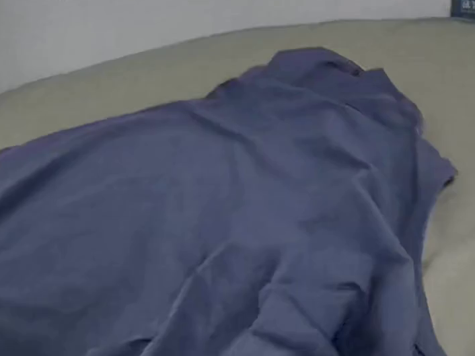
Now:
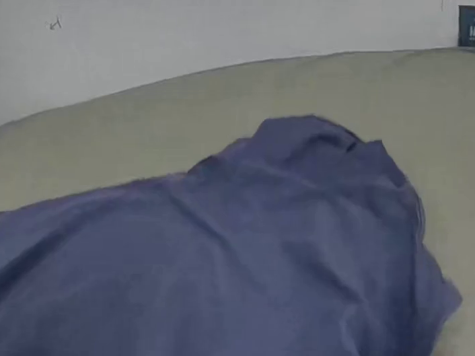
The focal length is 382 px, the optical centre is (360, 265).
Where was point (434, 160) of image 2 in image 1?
[428, 92]
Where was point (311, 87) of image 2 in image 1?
[313, 45]
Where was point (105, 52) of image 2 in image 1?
[111, 20]
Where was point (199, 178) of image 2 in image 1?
[216, 99]
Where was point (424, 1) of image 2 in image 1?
out of view
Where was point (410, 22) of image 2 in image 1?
out of view
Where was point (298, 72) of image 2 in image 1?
[299, 35]
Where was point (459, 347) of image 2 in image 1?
[456, 212]
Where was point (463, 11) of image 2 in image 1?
out of view
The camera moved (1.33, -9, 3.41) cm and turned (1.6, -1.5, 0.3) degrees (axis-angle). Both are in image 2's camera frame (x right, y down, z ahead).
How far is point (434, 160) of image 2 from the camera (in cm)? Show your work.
Same point in image 1: (428, 92)
Lens distortion: too large to triangulate
Estimated depth ~ 42.8 cm
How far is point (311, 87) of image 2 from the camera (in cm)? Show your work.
Same point in image 1: (313, 45)
Lens distortion: too large to triangulate
Estimated depth ~ 66.2 cm
